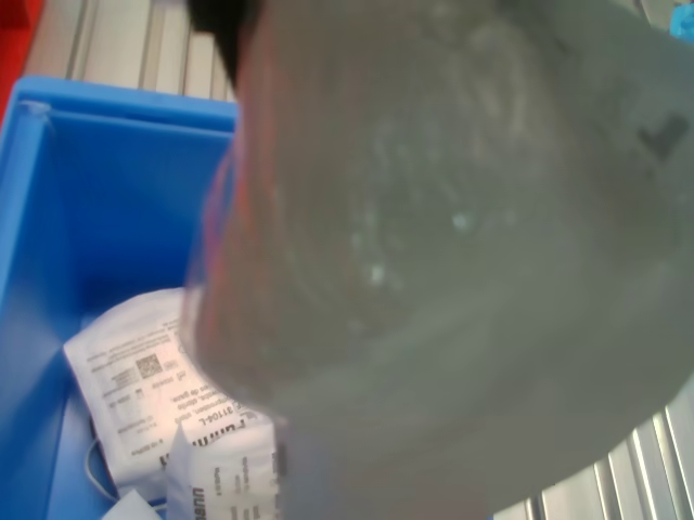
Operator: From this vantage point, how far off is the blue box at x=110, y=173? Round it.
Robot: That's 25 cm.
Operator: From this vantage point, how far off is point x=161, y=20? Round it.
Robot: That's 41 cm.
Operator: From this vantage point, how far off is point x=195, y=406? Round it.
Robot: That's 27 cm.
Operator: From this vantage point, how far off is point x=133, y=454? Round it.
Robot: That's 25 cm.
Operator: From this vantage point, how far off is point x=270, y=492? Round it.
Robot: That's 25 cm.
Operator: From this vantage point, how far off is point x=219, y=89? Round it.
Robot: That's 40 cm.
